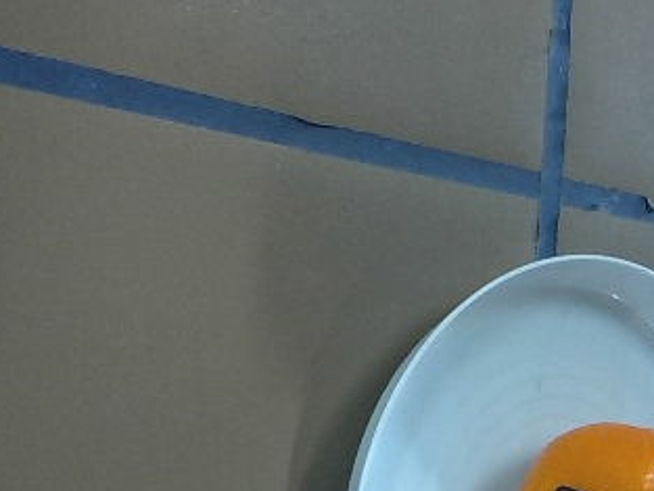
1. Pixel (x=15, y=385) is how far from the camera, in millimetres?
257 millimetres.
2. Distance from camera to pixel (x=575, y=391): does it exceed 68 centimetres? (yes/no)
No.
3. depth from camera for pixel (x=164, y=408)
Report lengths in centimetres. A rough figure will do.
28 centimetres.
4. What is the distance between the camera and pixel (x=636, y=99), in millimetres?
371 millimetres.
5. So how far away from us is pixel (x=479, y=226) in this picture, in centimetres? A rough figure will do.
33 centimetres.
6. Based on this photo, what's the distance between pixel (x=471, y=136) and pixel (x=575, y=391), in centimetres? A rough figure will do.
10 centimetres.
